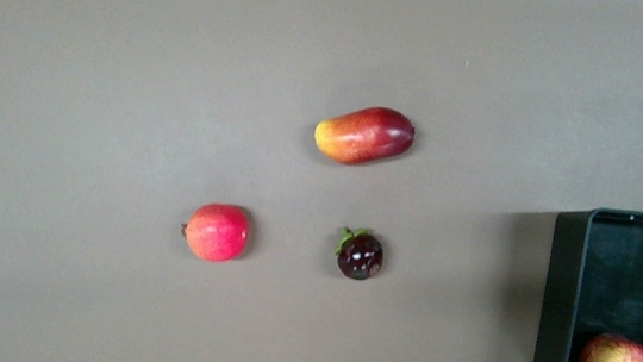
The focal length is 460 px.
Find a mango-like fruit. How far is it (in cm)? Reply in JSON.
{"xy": [370, 133], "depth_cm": 55.5}
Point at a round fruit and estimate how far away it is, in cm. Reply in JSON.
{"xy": [361, 251], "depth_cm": 57.5}
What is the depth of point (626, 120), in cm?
57.2
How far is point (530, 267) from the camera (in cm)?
60.6
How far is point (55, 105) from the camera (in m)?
0.655
